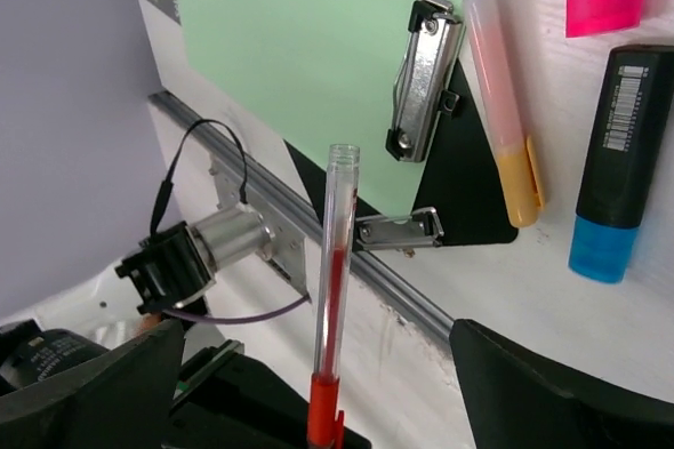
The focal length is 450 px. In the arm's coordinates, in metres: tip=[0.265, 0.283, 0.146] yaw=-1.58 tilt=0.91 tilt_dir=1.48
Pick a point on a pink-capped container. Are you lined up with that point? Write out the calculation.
Pink-capped container: at (599, 6)
Where the gripper would land if lowered vertically: (339, 315)
Gap right in the picture: about -0.009 m, ignoring height (the point only appears right of the landing spot because of the viewpoint)
Gap up in the picture: about 0.073 m
Picture right, in the arm's axes = (cos(yaw), sin(yaw)) = (cos(-1.58), sin(-1.58)) = (-0.009, -1.000)
Picture up, in the arm's axes = (-sin(yaw), cos(yaw)) = (1.000, -0.009)
Move = gap right * picture right + gap up * picture up = -0.009 * (-0.009, -1.000) + 0.073 * (1.000, -0.009) = (0.073, 0.008) m
New position = tip + move = (0.265, 0.283) + (0.073, 0.008) = (0.338, 0.291) m
Distance to move = sqrt(0.073^2 + 0.008^2) = 0.073 m
Lined up (within 0.02 m)? 0.073 >= 0.02, so no
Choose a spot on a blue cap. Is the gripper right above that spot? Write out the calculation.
Blue cap: at (602, 248)
Where the gripper would land if lowered vertically: (339, 315)
Gap right in the picture: about 0.032 m
Gap up in the picture: about -0.022 m, ignoring height (the point only appears above the landing spot because of the viewpoint)
Picture right, in the arm's axes = (cos(yaw), sin(yaw)) = (cos(-1.58), sin(-1.58)) = (-0.009, -1.000)
Picture up, in the arm's axes = (-sin(yaw), cos(yaw)) = (1.000, -0.009)
Move = gap right * picture right + gap up * picture up = 0.032 * (-0.009, -1.000) + (-0.022) * (1.000, -0.009) = (-0.022, -0.032) m
New position = tip + move = (0.265, 0.283) + (-0.022, -0.032) = (0.243, 0.251) m
Distance to move = sqrt((-0.022)^2 + (-0.032)^2) = 0.039 m
Lined up (within 0.02 m)? 0.039 >= 0.02, so no
